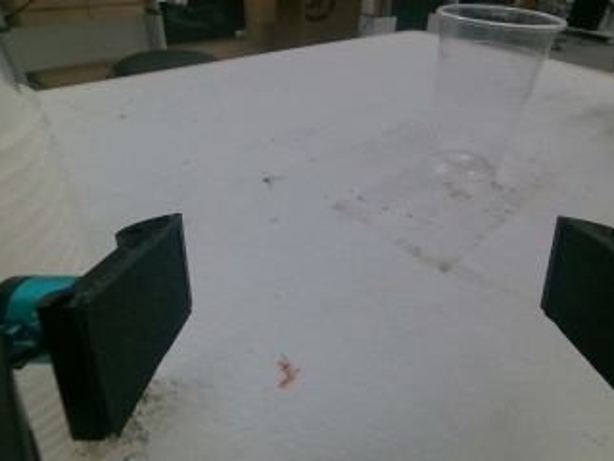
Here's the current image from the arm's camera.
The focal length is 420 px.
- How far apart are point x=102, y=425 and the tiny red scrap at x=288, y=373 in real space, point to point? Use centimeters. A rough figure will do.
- My estimate is 9cm.
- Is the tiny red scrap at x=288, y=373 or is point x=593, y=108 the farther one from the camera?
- Point x=593, y=108 is deeper.
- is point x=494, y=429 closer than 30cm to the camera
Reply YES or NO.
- YES
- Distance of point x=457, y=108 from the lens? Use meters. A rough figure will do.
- I'd estimate 0.25m.
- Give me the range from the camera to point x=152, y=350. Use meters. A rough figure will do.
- Point x=152, y=350 sits about 0.08m away.
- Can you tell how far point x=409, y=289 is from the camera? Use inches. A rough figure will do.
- 7in from the camera.
